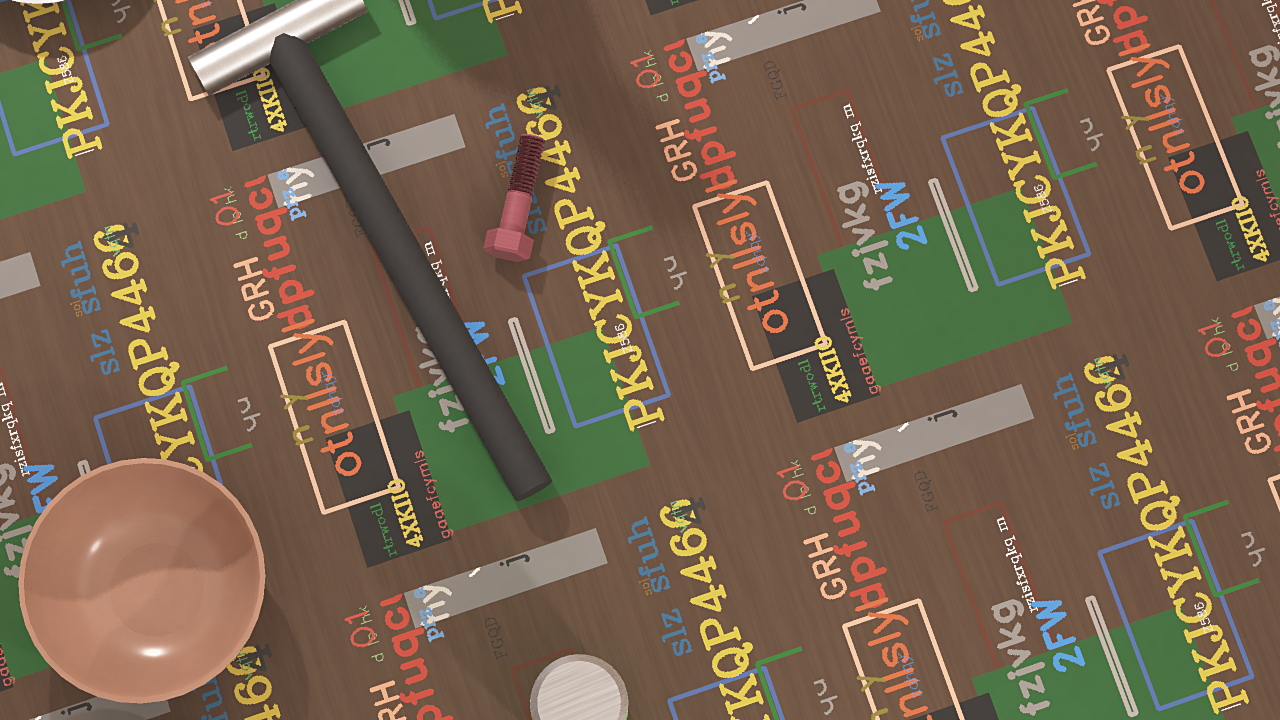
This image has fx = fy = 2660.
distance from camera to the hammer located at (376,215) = 1.60 metres
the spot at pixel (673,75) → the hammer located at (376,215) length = 0.20 metres
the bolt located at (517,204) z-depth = 1.61 metres
